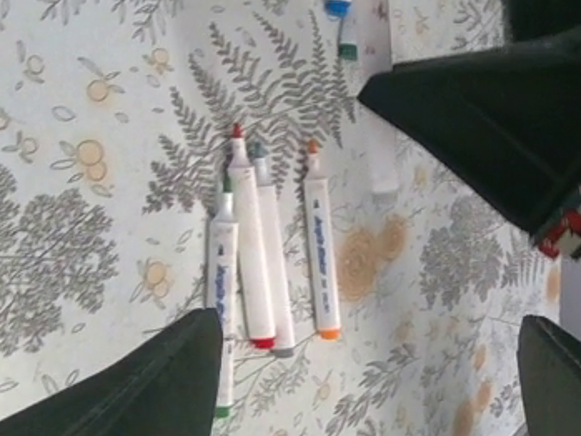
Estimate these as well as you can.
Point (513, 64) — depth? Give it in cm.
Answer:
23.5 cm
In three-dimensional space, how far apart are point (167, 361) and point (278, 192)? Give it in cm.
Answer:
26.0 cm
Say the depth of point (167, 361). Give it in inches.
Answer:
4.5 in
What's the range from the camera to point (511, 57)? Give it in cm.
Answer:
23.5 cm
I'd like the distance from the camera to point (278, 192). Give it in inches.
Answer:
14.6 in
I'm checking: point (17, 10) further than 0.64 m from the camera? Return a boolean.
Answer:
false
